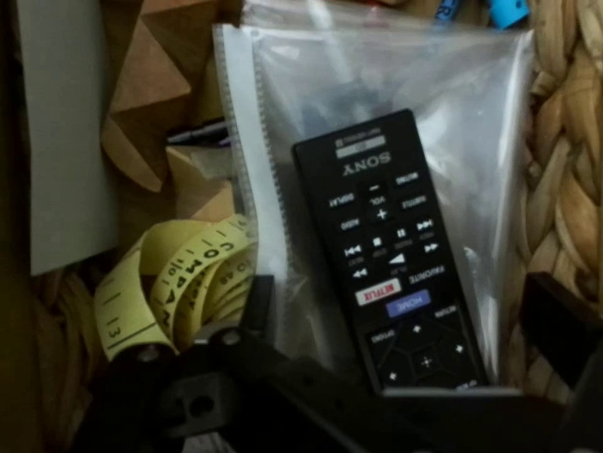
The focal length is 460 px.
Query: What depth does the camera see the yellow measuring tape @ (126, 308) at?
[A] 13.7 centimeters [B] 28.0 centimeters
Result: A
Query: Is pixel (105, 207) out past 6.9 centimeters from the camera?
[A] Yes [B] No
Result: A
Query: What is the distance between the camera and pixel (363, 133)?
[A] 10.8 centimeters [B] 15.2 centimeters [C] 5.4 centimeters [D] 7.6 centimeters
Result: B
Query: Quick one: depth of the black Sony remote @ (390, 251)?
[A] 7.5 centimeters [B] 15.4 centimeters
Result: B
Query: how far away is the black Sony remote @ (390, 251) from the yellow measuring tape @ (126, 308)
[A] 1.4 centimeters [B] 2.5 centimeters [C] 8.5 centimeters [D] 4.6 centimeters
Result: C
